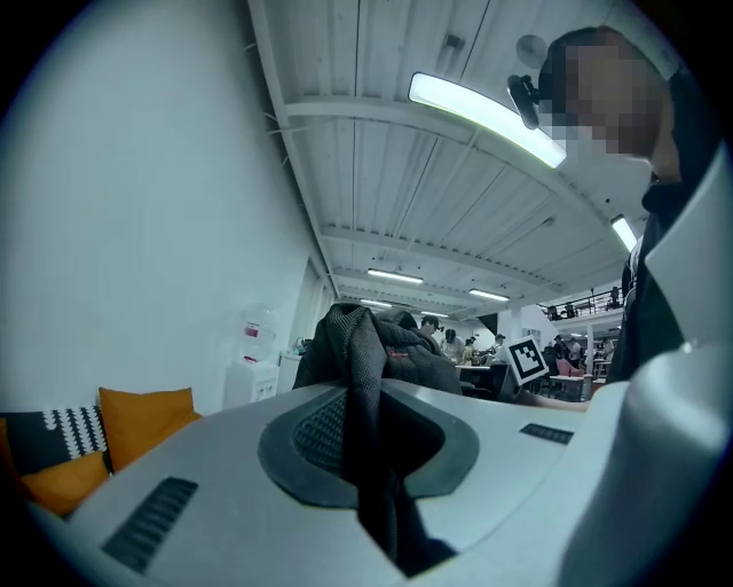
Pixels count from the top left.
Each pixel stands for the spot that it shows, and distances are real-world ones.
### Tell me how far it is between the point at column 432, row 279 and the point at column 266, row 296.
3.64 m.

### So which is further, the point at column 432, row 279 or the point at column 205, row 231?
The point at column 432, row 279.

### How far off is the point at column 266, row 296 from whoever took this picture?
1.76 m.

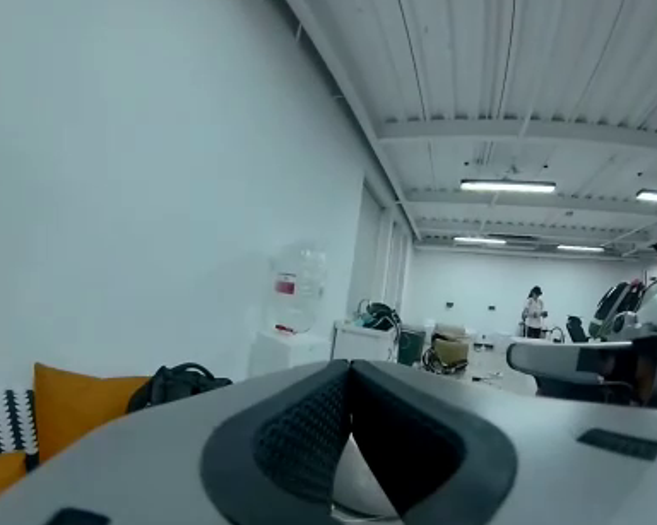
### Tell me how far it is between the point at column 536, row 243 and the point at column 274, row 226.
5.07 m.

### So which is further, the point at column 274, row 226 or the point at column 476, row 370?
The point at column 476, row 370.

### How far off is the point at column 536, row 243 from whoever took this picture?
4.15 m.

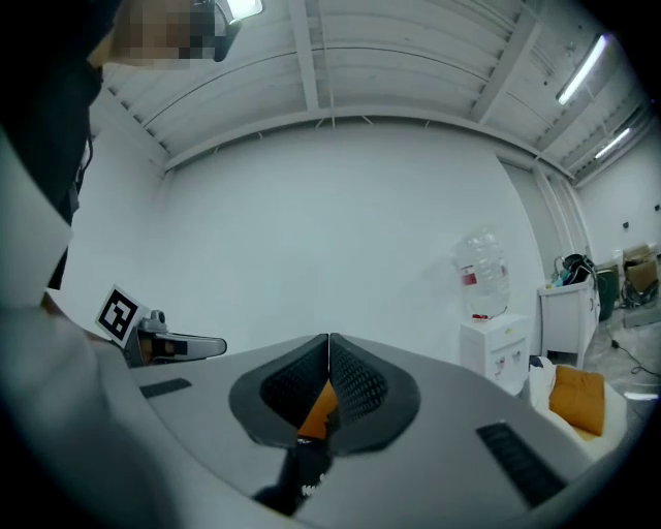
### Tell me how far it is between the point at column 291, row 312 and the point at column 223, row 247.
0.73 m.

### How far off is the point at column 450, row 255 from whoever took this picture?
0.92 m.

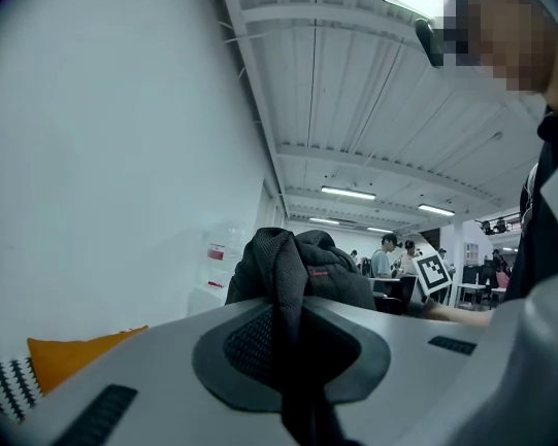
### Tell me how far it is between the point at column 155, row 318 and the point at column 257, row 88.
2.08 m.

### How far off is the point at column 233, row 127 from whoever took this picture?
1.38 m.

